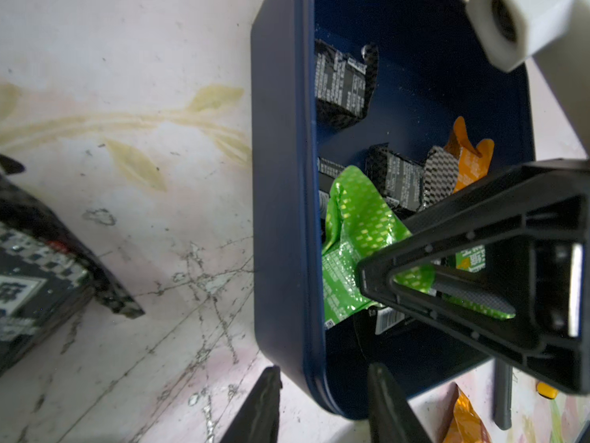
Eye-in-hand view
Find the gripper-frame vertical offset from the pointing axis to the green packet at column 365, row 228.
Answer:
In the tool frame, the vertical correction needed to align with the green packet at column 365, row 228 is 0.030 meters up.
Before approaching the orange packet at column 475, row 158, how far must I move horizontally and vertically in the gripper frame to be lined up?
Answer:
To center the orange packet at column 475, row 158 on the tool axis, the gripper moves 0.118 meters to the right and 0.041 meters up.
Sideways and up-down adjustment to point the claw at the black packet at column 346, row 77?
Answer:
That's 0.013 meters to the right and 0.092 meters up.
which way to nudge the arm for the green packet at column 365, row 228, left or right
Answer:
My answer: right.
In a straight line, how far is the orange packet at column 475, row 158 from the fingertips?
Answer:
Around 0.192 meters to the orange packet at column 475, row 158.
